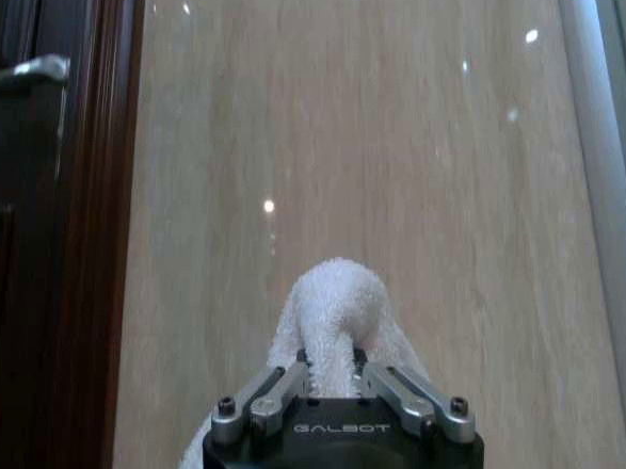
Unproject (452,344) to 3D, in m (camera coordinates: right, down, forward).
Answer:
(0.154, 0.091, 0.380)

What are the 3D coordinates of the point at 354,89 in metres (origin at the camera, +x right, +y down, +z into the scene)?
(0.051, -0.136, 0.435)

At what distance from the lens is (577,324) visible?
391mm

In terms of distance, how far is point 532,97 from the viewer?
444 mm

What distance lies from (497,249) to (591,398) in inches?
6.05

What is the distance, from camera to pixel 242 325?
1.219ft

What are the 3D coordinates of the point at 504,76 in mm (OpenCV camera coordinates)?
(246, -153, 447)

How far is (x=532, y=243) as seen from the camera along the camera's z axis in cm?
40.8

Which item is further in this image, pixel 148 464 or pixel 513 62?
pixel 513 62

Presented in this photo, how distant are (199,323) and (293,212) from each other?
0.454 feet

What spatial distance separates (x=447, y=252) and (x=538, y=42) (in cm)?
25.5

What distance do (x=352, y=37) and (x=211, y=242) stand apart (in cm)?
26.3

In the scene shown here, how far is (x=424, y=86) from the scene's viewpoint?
44.0 cm

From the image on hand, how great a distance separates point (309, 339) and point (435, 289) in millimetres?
243

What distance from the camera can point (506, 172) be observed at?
424 mm

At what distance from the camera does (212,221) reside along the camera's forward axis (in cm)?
39.4

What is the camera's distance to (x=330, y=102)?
43.0 centimetres

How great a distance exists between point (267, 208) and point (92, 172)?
0.19 metres

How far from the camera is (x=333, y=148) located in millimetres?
418
